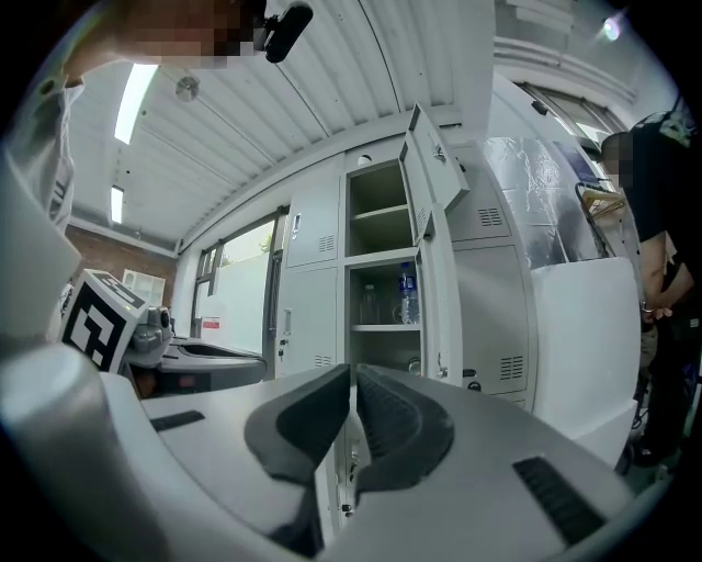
The distance from the camera to the point at (227, 261) is 8.3 ft.
The distance from the camera to the point at (276, 276) is 5.8 ft.
The distance from the camera to the point at (269, 257) is 5.9 ft.
The distance from the camera to the point at (418, 231) is 1.6 ft.
The distance from the camera to the point at (252, 142) is 4.3 ft.
The distance from the camera to the point at (245, 305) is 6.6 ft.
